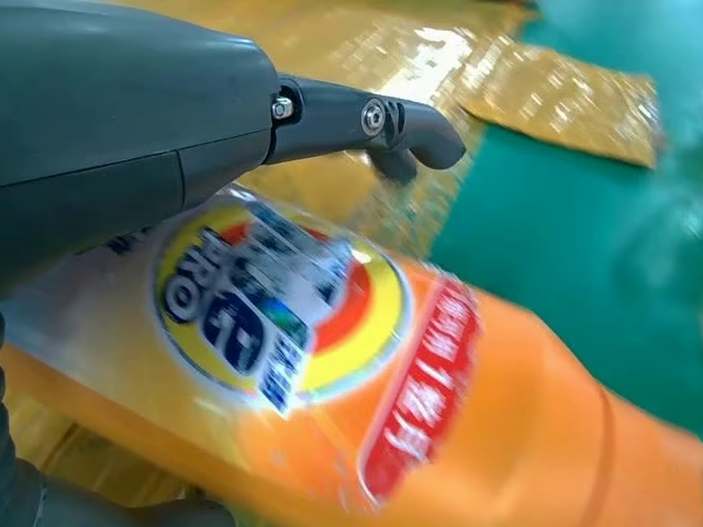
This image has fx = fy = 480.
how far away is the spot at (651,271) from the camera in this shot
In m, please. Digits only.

0.214

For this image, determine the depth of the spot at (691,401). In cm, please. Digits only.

17.7

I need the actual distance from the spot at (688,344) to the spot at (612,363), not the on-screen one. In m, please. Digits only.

0.035

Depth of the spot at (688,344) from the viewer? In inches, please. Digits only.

7.6

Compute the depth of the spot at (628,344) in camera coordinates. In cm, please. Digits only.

19.1

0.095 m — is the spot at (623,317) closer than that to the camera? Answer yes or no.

no

